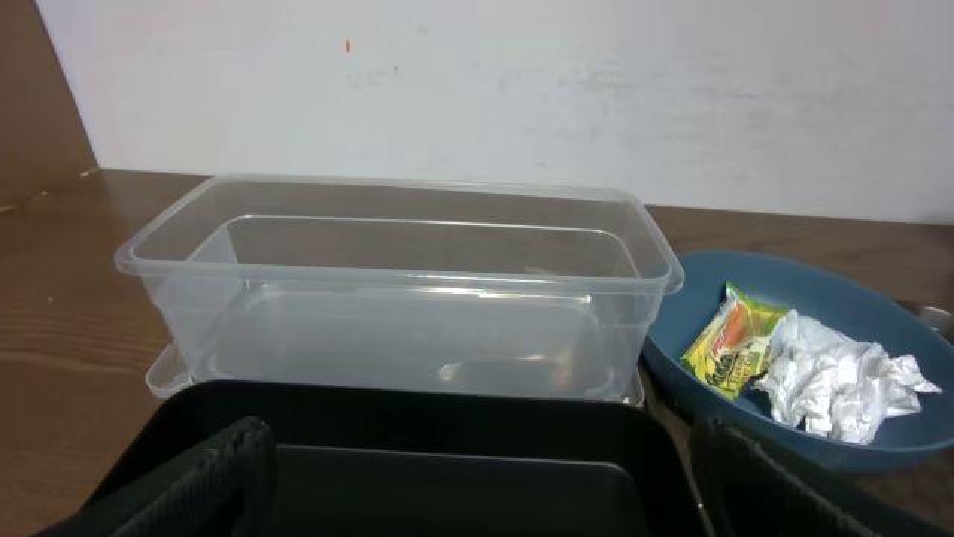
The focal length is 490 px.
(1) The black tray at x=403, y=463, relative to the gripper: left side or right side?
Solution: left
(2) How far do you have to raise or lower the gripper, in its own frame, to point straight at the black tray?
Solution: down by 14.7 centimeters
(3) How big is the gap between the gripper tips and the tissue?
Solution: 31.3 centimeters
(4) Left or right of the gripper: the bowl at x=777, y=281?
Solution: right
(5) How much approach distance remains between the fingertips and the bowl at x=777, y=281?
Solution: 28.3 centimeters
(6) From the tips of the fingers, how far forward along the approach axis is the black tray?
Solution: 12.7 centimeters
